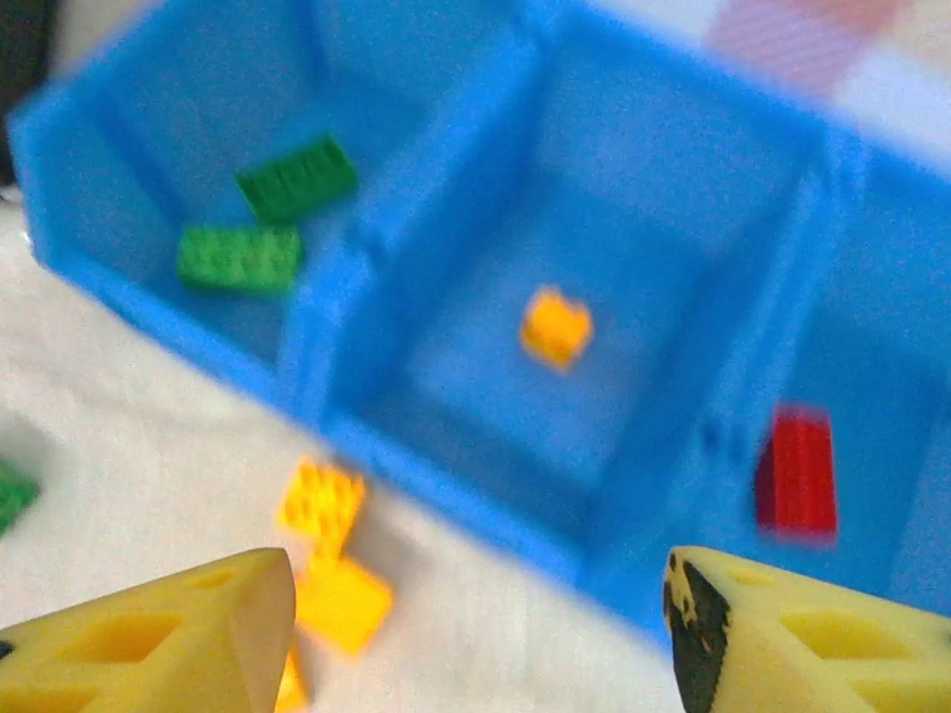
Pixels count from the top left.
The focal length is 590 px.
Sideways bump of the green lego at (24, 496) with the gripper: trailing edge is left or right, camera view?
right
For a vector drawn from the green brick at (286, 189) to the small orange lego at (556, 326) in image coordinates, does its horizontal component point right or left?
right
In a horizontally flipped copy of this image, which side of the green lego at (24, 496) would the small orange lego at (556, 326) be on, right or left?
left
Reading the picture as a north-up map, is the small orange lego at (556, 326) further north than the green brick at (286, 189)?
no
